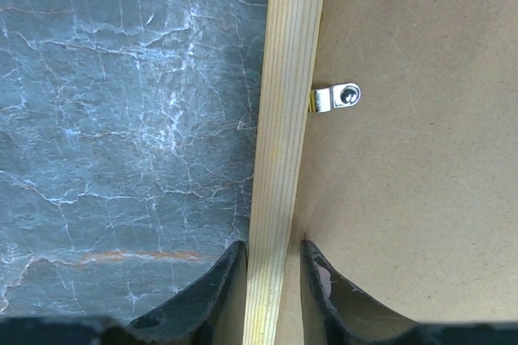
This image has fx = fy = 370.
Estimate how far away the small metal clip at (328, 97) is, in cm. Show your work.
Real size ≈ 1.8 cm
Opposite edges: (310, 102), (360, 91)
Size in pixels = √((360 − 310)² + (102 − 91)²) = 51 px
Distance = focal length × real size ÷ size in pixels = 370 × 1.8 ÷ 51 = 13.1 cm
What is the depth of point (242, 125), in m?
0.136
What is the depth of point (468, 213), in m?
0.154
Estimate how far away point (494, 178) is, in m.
0.145
